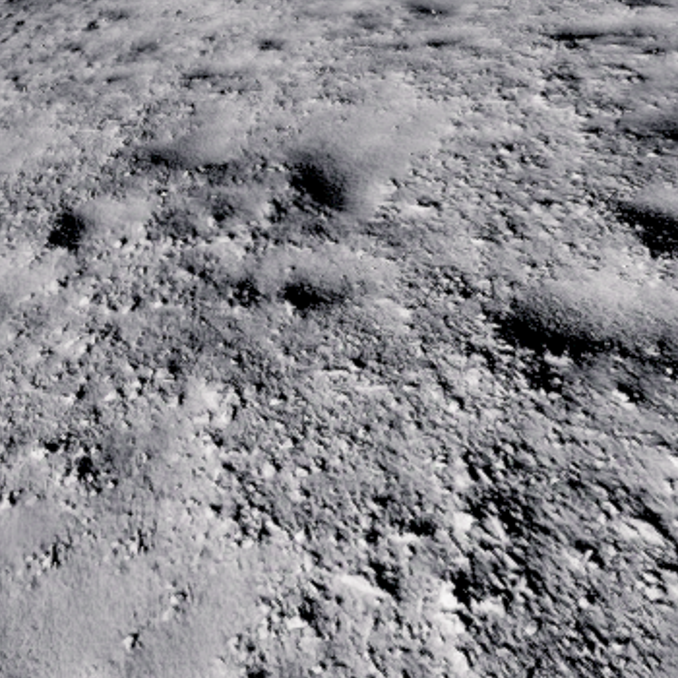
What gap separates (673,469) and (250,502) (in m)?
1.68

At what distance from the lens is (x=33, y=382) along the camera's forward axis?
11.4 feet

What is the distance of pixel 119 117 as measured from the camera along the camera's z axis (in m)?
6.62

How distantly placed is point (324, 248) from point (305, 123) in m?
2.07

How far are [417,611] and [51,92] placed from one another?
808cm

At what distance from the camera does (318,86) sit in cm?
609

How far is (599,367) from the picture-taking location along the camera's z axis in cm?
276

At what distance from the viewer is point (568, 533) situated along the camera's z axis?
2230 millimetres

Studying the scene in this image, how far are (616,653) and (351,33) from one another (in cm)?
705

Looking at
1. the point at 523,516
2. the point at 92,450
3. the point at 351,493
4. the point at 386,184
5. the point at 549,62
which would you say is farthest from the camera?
the point at 549,62

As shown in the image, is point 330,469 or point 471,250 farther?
point 471,250

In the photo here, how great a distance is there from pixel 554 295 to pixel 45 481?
8.66 ft

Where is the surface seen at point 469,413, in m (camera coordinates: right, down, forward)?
(0.58, 0.33, 2.72)

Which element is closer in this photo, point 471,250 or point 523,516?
point 523,516

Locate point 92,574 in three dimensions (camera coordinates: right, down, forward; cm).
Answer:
(-98, 94, 252)

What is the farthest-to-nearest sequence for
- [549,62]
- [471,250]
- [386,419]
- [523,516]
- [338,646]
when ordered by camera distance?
[549,62] → [471,250] → [386,419] → [523,516] → [338,646]

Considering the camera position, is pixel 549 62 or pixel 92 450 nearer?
pixel 92 450

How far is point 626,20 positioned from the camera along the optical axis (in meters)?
5.74

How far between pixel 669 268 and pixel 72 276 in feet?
12.1

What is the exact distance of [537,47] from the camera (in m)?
5.68

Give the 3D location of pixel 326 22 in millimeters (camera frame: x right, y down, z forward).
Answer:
(-142, -4041, 7856)

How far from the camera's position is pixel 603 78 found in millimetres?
4882

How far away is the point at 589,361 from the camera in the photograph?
110 inches
